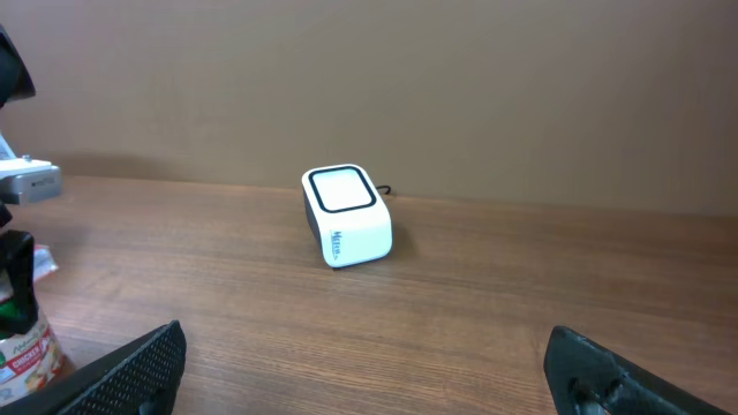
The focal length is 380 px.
How far in front of the tool tip does the white scanner at column 345, row 216 sit along the tool axis, ignoring sideways offset?
(A) 81.5 centimeters (B) 51.5 centimeters (C) 20.5 centimeters (D) 32.5 centimeters
D
What distance along the pointing axis separates the jaws from the pack at column 24, row 353?
(A) 28.8 centimeters (B) 13.8 centimeters
B
In this picture, the pack at column 24, row 353 is left of the gripper or right?
(A) left (B) right
A
wrist view, fingers at the pack at column 24, row 353, up or down?
(A) down (B) up
A
Compared with the jaws, is the white scanner at column 345, row 216 on the left or the right?
(A) right (B) left
B
